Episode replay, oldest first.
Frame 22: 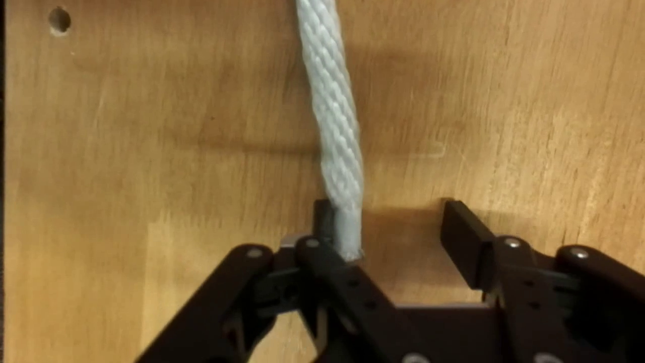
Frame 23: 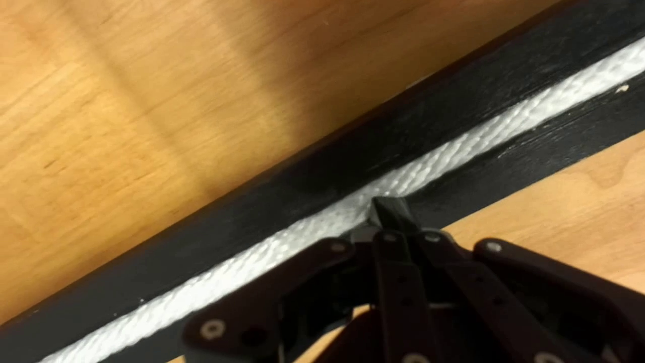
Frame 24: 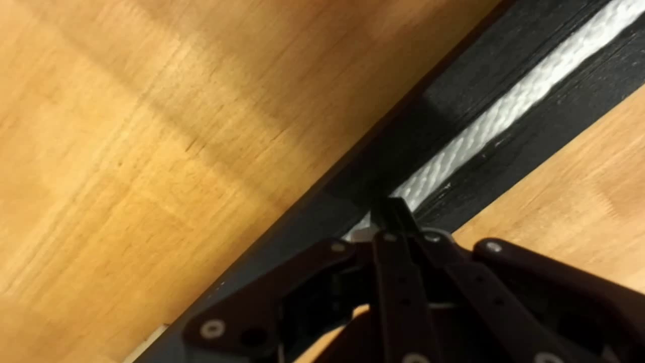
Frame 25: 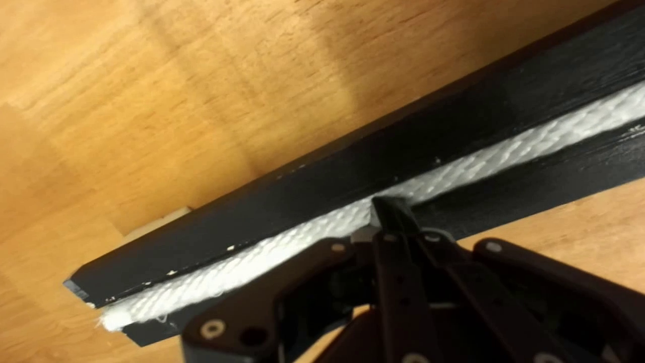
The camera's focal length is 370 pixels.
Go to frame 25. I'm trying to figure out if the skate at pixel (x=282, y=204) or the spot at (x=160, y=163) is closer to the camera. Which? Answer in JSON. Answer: {"result": "skate at pixel (x=282, y=204)"}
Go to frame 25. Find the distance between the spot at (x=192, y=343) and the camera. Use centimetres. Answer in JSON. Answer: {"result_cm": 8.0}
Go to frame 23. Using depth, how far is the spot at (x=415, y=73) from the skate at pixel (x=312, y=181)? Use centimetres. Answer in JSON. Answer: {"result_cm": 9.0}
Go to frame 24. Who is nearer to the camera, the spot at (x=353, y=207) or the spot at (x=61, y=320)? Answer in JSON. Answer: {"result": "spot at (x=353, y=207)"}
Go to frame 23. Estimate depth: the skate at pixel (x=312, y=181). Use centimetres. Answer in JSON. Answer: {"result_cm": 17.3}
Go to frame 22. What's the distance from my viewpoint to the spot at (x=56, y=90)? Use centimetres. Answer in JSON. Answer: {"result_cm": 16.3}
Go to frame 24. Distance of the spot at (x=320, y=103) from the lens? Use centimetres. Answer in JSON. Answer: {"result_cm": 21.7}
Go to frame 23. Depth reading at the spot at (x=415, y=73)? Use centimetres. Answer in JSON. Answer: {"result_cm": 20.7}
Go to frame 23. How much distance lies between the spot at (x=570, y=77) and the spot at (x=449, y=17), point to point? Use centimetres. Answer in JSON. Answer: {"result_cm": 6.9}
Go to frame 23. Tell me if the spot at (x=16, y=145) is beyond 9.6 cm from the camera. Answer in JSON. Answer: {"result": true}
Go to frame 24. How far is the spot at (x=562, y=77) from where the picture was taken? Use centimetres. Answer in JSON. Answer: {"result_cm": 15.8}
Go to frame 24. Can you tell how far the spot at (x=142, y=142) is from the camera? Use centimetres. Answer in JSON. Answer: {"result_cm": 22.7}
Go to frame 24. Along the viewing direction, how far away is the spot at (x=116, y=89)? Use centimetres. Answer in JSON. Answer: {"result_cm": 21.2}
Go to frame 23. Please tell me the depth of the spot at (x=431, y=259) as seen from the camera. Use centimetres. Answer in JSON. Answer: {"result_cm": 11.4}
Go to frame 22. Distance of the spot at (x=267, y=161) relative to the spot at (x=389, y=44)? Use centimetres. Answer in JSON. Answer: {"result_cm": 7.3}
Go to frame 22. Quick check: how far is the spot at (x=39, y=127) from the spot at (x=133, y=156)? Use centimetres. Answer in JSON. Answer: {"result_cm": 4.3}
